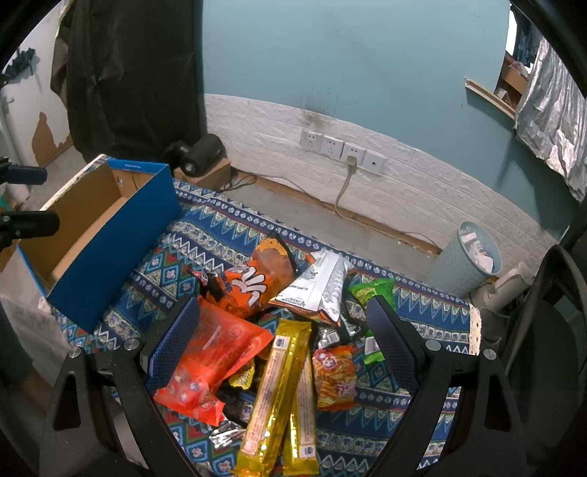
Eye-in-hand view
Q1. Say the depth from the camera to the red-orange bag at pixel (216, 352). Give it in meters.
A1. 0.219

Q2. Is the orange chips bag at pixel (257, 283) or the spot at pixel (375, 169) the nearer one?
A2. orange chips bag at pixel (257, 283)

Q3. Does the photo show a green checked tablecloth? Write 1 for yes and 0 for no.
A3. 0

